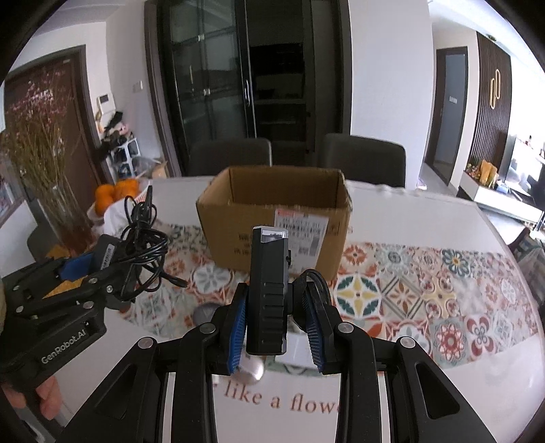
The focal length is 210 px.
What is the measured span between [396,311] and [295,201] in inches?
11.80

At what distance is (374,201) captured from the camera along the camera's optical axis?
1.884ft

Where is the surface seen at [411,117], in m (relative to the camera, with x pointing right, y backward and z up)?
(0.958, -1.076, 0.825)

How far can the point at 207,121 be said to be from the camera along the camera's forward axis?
5.004 feet

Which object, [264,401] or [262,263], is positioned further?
[264,401]

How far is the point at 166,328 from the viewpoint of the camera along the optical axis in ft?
1.013

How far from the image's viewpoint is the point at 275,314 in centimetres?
10.1

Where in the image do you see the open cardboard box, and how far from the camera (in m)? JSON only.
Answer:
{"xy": [276, 218], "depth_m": 0.299}

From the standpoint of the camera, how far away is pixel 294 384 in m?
0.239

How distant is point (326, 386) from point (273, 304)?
0.229m

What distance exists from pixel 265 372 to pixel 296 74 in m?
2.225

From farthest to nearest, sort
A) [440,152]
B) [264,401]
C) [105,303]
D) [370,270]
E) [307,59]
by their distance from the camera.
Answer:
[440,152], [307,59], [370,270], [264,401], [105,303]

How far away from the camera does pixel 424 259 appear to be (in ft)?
1.274

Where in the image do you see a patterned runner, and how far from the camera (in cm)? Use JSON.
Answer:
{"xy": [426, 283], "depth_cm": 34.1}

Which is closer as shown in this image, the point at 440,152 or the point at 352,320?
the point at 352,320

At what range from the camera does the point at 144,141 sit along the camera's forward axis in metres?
1.594

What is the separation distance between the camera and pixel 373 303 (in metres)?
0.329

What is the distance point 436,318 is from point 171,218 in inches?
27.56

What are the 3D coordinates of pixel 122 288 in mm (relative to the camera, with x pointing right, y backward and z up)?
(-104, -112, -37)
